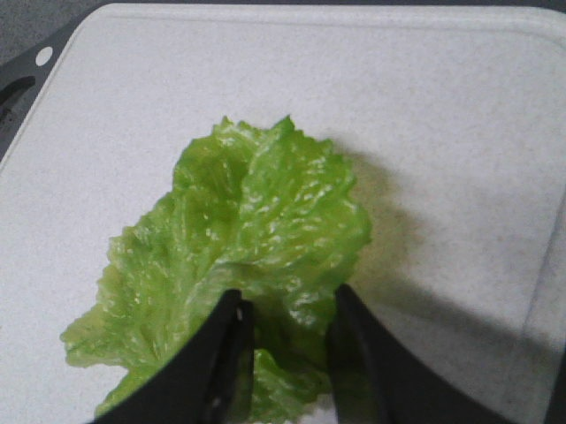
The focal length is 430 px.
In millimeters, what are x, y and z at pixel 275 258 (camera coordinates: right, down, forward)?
(-1, 16, 122)

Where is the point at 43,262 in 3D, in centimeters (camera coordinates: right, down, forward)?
(-11.6, 3.0, 21.5)

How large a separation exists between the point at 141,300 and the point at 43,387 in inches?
3.27

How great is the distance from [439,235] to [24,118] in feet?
0.831

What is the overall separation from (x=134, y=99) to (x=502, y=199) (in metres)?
0.181

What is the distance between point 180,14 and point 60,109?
90mm

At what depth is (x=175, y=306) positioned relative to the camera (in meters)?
0.135

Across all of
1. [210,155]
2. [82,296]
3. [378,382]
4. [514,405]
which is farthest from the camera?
[82,296]

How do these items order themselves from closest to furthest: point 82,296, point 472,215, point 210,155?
point 472,215
point 210,155
point 82,296

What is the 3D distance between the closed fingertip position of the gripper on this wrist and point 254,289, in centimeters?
1.3

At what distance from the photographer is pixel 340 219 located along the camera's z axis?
0.122m

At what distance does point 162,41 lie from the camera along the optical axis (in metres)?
0.237

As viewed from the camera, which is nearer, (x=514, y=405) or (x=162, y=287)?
(x=514, y=405)

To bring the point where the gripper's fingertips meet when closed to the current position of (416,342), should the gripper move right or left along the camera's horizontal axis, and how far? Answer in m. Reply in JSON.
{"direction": "right", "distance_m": 0.037}

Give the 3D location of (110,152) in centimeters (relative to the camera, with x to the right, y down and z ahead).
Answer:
(-8.7, -2.5, 22.3)

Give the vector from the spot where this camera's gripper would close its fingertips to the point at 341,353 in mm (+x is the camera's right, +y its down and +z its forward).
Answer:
(10, 1, -21)

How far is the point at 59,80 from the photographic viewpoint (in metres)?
0.267

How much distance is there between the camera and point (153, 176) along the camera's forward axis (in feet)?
0.668

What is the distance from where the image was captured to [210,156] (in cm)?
15.4

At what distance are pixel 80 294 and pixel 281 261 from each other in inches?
4.72

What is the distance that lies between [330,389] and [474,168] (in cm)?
8.1

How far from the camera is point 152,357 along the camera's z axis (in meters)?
0.134

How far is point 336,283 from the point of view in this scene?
11.5cm

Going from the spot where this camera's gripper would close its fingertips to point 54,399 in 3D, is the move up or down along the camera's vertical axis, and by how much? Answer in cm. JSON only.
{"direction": "down", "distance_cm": 5.0}

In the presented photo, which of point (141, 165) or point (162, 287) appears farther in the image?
point (141, 165)

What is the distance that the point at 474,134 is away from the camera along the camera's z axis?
143mm

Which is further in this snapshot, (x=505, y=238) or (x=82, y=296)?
(x=82, y=296)
